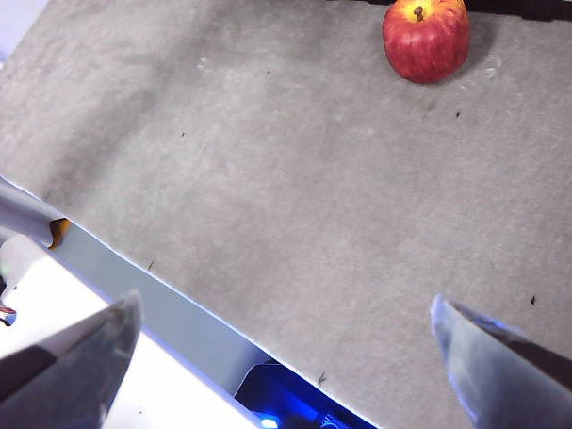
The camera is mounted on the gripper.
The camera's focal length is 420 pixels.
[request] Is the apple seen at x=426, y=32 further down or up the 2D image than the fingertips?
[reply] up
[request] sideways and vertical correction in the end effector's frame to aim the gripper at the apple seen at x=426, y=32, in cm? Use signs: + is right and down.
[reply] (10.7, -9.2)
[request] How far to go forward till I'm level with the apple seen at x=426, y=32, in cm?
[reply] 25.0
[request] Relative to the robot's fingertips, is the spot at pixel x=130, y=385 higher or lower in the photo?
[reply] lower
